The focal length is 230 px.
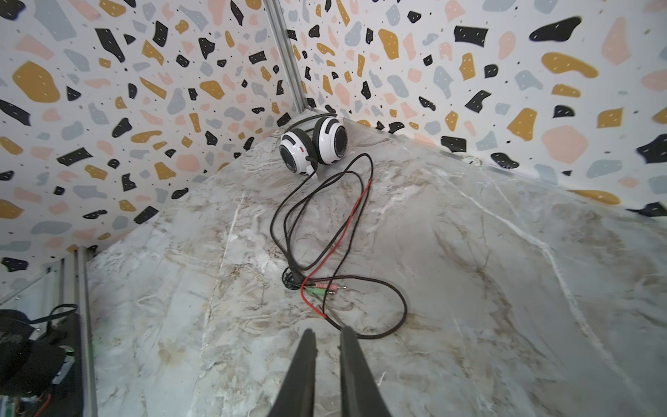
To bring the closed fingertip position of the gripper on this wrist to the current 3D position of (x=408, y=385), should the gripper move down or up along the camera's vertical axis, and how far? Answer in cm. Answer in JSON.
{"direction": "down", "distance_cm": 14.6}

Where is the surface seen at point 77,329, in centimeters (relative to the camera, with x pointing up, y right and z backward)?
(-20.8, -45.4, -42.3)

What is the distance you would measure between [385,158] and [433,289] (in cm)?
29.8

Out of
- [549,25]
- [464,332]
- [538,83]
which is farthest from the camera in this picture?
[538,83]

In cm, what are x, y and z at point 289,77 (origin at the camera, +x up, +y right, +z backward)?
(39.8, -12.9, -77.1)

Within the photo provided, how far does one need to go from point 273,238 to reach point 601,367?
1.505 ft

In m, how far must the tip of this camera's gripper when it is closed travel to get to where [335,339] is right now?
0.257

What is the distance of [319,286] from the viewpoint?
1.208ft

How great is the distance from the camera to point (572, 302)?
28.9cm

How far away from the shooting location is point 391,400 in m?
0.268

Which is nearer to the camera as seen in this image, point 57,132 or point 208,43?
point 57,132

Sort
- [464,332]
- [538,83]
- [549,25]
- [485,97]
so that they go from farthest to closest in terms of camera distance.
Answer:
1. [485,97]
2. [538,83]
3. [549,25]
4. [464,332]

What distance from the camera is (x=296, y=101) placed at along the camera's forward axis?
0.821 meters

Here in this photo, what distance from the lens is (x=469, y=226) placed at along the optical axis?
0.386 m

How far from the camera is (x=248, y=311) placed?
1.237 ft

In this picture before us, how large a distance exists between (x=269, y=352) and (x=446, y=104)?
53.0 centimetres

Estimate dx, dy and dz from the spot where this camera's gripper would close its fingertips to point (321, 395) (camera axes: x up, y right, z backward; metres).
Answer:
(-0.166, -0.008, -0.191)

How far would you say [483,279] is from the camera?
329mm

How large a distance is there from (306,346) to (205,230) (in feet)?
1.693

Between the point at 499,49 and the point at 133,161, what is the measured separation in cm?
80.7

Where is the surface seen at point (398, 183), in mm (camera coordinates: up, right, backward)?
(44, 144, -483)

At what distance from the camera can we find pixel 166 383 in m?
0.334

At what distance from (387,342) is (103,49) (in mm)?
752

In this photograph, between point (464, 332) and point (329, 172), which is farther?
point (329, 172)

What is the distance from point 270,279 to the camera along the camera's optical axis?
406mm

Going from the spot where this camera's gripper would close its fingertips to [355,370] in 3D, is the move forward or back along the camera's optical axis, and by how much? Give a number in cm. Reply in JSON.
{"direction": "back", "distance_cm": 2.4}

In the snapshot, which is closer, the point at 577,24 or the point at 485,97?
the point at 577,24
